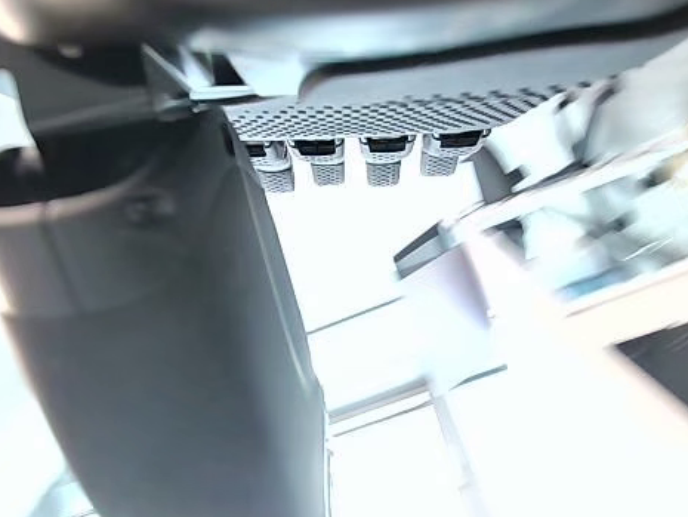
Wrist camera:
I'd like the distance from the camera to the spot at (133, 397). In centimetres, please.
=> 5.5
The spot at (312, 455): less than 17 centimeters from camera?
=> yes
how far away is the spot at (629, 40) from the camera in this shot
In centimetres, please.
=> 4.9
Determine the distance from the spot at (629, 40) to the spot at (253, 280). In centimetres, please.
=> 5.2
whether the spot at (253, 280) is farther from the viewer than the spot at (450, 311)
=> no
